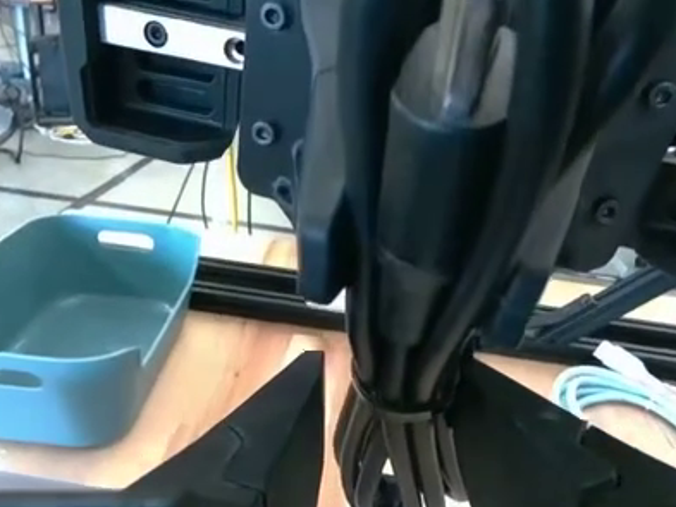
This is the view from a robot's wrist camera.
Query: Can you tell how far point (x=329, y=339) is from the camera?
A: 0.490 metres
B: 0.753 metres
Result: A
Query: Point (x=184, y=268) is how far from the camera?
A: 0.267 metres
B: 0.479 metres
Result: B
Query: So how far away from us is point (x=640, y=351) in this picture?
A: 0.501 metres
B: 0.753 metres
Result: A
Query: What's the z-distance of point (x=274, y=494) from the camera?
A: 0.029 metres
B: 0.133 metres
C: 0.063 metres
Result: C
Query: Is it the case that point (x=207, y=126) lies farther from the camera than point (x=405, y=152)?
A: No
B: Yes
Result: B
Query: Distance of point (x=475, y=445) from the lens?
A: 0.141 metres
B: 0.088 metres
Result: B
